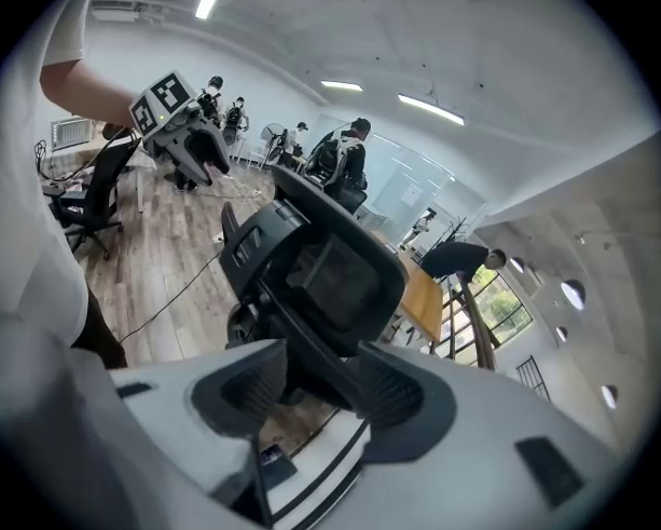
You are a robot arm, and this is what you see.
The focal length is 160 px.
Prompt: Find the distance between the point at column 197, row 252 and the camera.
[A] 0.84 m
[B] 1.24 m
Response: B

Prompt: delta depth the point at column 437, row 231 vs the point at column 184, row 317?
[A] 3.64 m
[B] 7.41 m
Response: A

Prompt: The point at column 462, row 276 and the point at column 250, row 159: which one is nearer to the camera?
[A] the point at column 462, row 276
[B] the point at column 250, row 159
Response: A

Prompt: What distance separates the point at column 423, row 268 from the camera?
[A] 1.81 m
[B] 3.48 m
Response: A

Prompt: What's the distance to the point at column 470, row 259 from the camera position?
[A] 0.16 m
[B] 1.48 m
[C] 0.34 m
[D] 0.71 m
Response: B

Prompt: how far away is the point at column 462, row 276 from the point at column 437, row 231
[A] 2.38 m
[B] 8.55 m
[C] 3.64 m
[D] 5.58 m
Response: C

